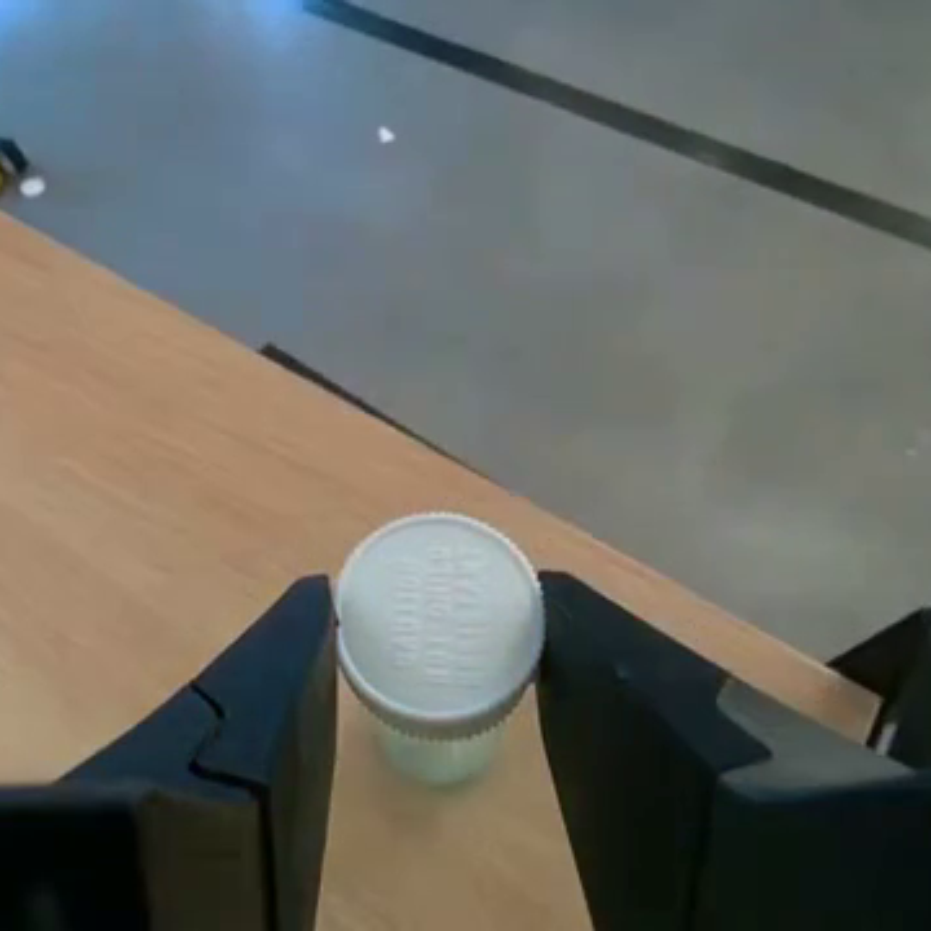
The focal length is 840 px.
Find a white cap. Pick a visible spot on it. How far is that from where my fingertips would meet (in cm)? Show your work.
Where the fingertips would meet: at (440, 609), depth ≈ 10.9 cm
White cap: at (438, 583), depth ≈ 10.1 cm
Forward = object depth - fingertip depth = 10.1 - 10.9 = -0.8 cm
Right of the fingertips ≈ -0.1 cm
Down from the fingertips ≈ -0.4 cm
Distance = sqrt(forward^2 + right^2 + down^2) = sqrt((-0.8)^2 + (-0.1)^2 + (-0.4)^2) = 0.9 cm
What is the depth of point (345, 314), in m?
1.471
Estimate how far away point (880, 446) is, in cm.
128.3
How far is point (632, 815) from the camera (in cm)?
7.3
